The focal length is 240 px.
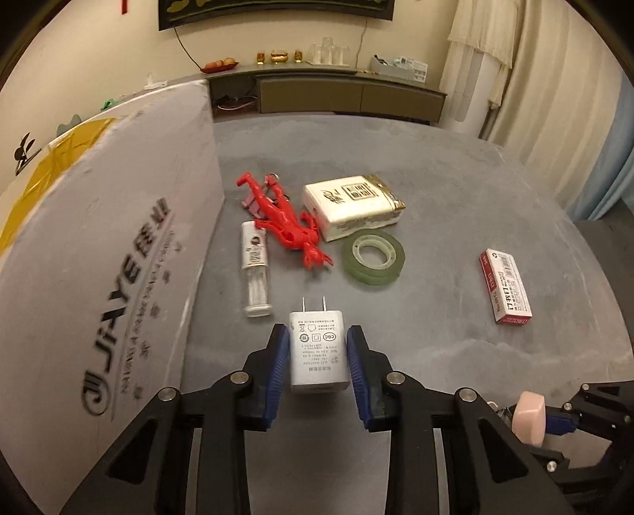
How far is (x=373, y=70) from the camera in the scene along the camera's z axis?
120.3cm

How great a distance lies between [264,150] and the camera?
0.939 feet

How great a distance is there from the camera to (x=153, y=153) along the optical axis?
8.9 cm

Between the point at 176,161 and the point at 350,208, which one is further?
the point at 350,208

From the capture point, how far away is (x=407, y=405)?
0.063 m

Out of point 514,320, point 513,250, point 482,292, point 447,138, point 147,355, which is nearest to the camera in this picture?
point 147,355

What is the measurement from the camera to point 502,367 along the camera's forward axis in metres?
0.133

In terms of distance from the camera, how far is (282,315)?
0.505 ft

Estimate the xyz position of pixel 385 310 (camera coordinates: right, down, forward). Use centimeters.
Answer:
(4.6, 2.9, 16.0)

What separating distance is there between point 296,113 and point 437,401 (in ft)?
4.703

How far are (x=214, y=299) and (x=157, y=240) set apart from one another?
65 millimetres

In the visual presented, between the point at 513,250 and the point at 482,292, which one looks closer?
the point at 482,292

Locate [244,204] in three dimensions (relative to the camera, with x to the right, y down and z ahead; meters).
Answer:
(-0.067, -0.059, 0.213)

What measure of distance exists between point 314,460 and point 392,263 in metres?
0.143

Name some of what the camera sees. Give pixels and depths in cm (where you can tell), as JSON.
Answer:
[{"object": "white carton", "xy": [98, 254]}, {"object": "white charger", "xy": [318, 348], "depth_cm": 11.7}, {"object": "box", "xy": [118, 257], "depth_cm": 7.3}]

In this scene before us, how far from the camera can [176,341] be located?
123 mm

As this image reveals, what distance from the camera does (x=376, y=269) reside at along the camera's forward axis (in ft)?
0.563

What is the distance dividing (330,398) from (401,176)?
249mm
